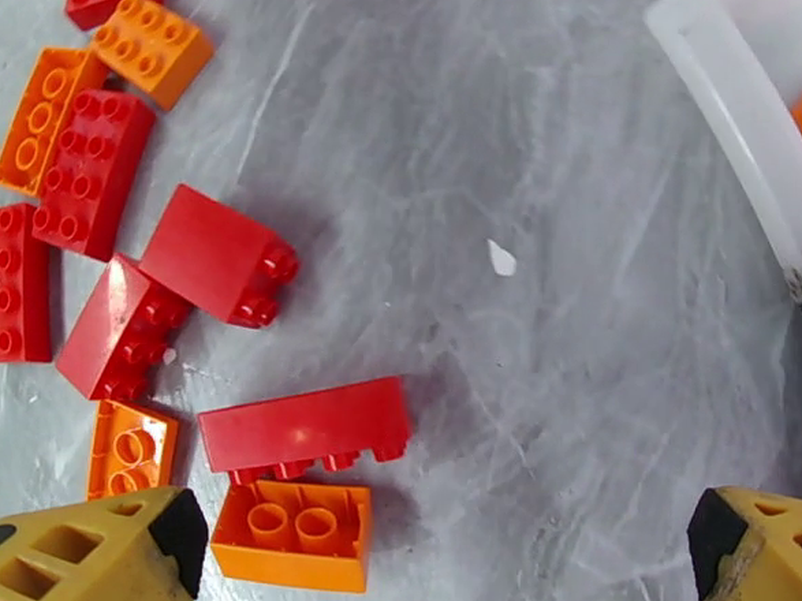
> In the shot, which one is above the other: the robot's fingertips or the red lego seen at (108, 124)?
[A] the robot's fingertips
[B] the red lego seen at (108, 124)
B
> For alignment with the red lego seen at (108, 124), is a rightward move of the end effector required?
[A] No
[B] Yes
A
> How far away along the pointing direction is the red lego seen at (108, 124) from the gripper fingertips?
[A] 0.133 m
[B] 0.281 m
A
